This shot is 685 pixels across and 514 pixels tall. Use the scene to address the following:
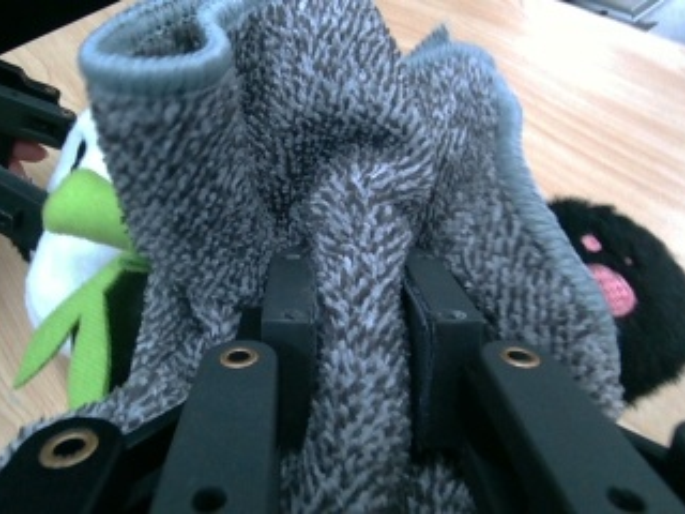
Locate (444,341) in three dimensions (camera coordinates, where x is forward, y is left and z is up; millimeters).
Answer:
(74, -16, -13)

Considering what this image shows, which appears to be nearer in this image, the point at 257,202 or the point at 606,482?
the point at 606,482

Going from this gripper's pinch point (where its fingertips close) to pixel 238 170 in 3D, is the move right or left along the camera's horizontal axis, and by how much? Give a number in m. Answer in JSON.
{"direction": "left", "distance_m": 0.021}

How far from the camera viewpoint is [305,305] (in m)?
0.077

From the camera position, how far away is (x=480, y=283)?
0.299ft

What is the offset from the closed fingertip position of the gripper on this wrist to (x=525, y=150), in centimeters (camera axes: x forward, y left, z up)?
(17.2, -10.7, 7.0)

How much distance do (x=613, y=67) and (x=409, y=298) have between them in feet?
1.075

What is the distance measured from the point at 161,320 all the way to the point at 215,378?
0.032 m

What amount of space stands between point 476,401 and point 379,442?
1.6 cm

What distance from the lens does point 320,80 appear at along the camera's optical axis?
0.283ft

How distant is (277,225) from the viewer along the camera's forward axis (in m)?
0.096

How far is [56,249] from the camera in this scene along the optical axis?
0.494ft

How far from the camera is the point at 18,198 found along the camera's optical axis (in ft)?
0.544

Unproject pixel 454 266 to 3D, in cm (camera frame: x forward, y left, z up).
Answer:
(9.4, -2.2, -0.2)

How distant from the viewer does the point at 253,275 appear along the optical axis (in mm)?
92

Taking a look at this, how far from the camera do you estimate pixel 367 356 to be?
7.6cm

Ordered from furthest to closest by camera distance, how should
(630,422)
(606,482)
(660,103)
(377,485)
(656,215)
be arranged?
(660,103), (656,215), (630,422), (377,485), (606,482)

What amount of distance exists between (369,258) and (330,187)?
16 millimetres

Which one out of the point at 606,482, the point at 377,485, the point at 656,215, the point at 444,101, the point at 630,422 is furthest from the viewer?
the point at 656,215

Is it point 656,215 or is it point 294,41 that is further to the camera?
point 656,215

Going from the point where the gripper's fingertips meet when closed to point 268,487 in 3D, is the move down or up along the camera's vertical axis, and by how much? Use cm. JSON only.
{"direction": "down", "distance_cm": 1.7}

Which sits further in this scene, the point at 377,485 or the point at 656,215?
the point at 656,215

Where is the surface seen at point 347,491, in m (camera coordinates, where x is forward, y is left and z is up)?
(0.069, -0.001, -0.035)

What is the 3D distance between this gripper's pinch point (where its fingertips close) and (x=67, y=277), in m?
0.098

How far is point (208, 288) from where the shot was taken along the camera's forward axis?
89mm

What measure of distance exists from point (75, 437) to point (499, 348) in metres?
0.061

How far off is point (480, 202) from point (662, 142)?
25.1 centimetres
